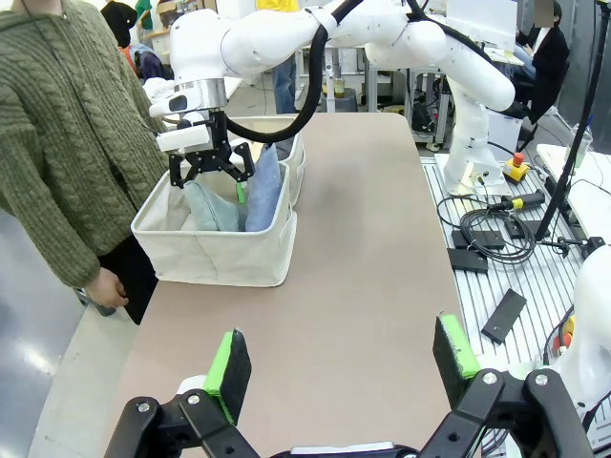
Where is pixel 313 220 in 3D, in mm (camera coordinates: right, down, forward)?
(23, -26, 773)

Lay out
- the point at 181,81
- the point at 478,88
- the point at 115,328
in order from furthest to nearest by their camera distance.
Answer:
the point at 115,328 → the point at 478,88 → the point at 181,81

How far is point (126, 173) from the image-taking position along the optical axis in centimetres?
71.2

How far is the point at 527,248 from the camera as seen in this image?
0.824m

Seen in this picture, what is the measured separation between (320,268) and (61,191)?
21.74 inches

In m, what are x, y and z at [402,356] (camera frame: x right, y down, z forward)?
(0.162, 0.203, 0.525)

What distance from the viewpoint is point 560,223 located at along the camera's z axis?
0.883 metres

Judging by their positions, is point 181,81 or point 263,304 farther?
point 263,304

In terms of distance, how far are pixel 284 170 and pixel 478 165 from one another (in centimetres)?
67.6

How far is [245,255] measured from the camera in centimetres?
59.1

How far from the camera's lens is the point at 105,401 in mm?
1288

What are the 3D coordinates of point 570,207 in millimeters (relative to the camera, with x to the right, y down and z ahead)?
(882, -82, 900)

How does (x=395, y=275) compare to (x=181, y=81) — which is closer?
(x=181, y=81)

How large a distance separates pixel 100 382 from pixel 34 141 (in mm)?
1347

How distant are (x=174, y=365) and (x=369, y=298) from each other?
1.209ft

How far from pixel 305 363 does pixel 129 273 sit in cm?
58.8

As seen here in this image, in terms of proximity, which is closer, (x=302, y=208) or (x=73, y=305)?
(x=302, y=208)

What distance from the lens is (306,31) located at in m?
0.473

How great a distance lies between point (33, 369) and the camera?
54.92 inches

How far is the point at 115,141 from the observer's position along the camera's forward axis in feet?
2.176

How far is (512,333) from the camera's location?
0.664 meters

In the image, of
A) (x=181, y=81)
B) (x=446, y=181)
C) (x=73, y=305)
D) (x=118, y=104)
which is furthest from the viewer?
(x=73, y=305)

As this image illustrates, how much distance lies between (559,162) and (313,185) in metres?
0.964
